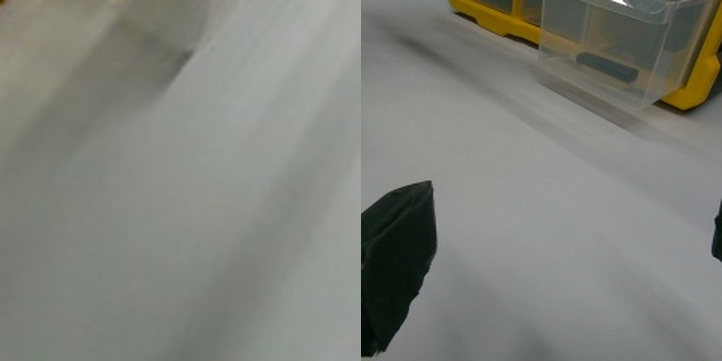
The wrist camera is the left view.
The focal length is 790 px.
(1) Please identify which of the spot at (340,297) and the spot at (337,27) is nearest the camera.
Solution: the spot at (340,297)
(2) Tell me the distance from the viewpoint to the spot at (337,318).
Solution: 9.1 in
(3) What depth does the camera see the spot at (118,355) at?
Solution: 8.9 in
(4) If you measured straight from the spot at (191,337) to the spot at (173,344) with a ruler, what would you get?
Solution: 0.2 in
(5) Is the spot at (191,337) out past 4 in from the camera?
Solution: yes
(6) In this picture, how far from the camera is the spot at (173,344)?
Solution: 9.0 in
